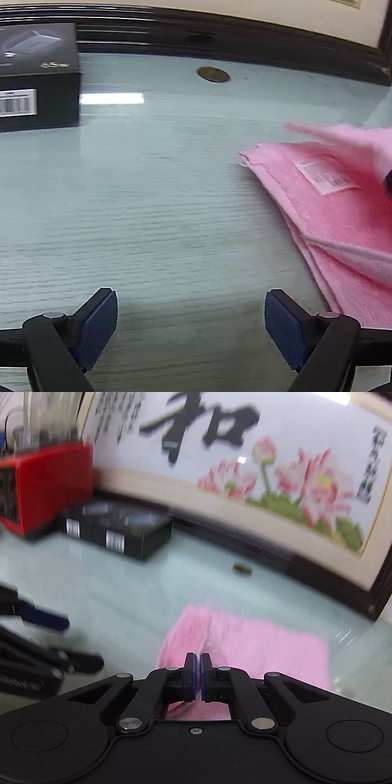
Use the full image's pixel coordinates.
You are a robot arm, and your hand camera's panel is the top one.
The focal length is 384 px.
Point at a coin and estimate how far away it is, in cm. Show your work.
Pixel: (212, 75)
Edges: (197, 70), (230, 79)
Size in the image = √((230 - 197)² + (79 - 70)²) = 34 px
Actual size ≈ 3.5 cm
Distance from the camera = focal length · actual size / size in the image = 384 · 3.5 / 34 = 39.5 cm
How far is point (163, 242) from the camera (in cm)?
21.3
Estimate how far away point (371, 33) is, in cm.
42.0
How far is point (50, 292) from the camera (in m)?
0.18
